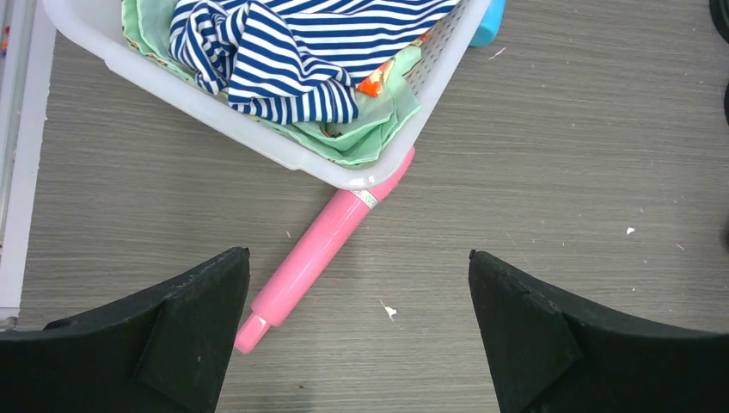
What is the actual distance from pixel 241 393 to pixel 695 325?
18.96 inches

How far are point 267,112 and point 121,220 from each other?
0.570 ft

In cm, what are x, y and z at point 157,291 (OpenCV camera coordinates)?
(-5.4, 2.1, 9.6)

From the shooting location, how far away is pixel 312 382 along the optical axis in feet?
1.119

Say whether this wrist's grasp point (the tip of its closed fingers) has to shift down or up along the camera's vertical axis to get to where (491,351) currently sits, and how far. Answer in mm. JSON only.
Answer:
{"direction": "down", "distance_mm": 29}

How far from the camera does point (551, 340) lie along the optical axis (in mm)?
82

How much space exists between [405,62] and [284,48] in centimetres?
10.7

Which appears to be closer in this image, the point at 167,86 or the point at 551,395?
the point at 551,395

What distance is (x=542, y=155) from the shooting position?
0.392 metres

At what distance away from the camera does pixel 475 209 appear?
1.236 ft

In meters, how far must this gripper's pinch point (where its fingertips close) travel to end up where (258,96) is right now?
0.160

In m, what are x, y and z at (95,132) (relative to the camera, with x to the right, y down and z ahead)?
(-0.241, -0.068, 0.330)

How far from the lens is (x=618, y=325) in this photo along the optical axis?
0.069 meters

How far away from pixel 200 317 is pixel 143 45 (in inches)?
10.09

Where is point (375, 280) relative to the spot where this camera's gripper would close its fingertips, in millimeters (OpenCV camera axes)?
(13, 51, 207)

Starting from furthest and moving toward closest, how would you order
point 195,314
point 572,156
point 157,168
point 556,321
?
point 572,156 → point 157,168 → point 195,314 → point 556,321

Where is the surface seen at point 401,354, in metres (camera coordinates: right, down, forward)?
(0.036, 0.140, 0.355)

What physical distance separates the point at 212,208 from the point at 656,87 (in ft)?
1.639

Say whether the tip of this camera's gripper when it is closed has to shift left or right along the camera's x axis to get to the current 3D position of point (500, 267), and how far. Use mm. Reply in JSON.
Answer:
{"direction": "right", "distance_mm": 45}

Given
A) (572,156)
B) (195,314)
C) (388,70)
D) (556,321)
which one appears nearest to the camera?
(556,321)

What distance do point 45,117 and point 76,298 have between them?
0.162 meters

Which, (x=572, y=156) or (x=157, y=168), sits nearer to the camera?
(x=157, y=168)

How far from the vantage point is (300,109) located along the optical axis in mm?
283

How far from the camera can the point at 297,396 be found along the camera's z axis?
0.338 meters

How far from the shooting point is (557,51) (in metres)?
0.405

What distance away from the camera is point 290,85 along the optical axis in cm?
25.8

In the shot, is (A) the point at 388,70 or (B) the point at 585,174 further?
(B) the point at 585,174
